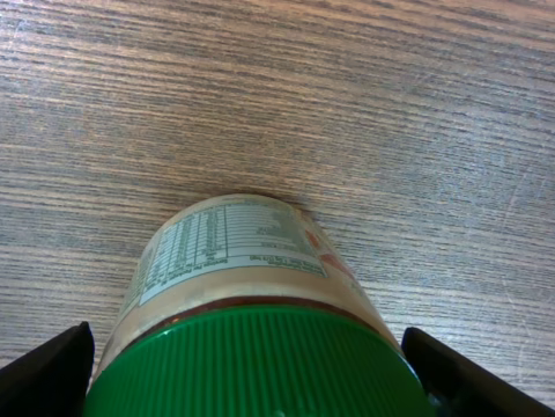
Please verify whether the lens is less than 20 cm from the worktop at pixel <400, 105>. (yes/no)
yes
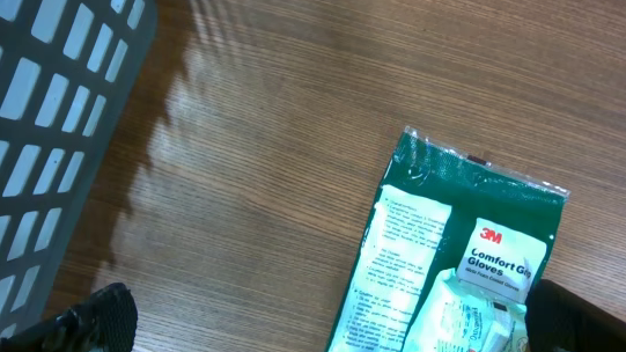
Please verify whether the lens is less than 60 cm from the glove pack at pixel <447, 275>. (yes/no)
yes
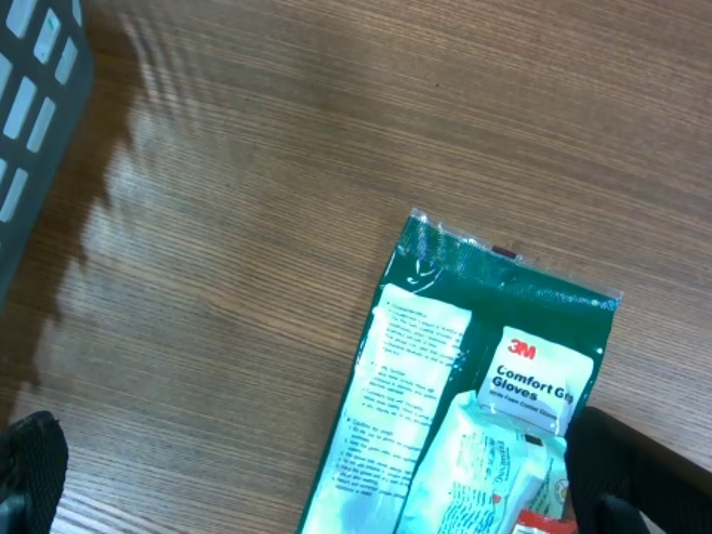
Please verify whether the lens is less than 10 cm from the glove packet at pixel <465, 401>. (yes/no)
no
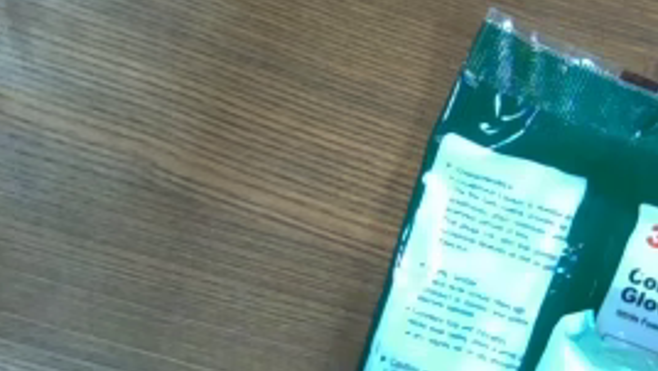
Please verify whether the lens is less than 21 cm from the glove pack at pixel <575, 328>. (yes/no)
no
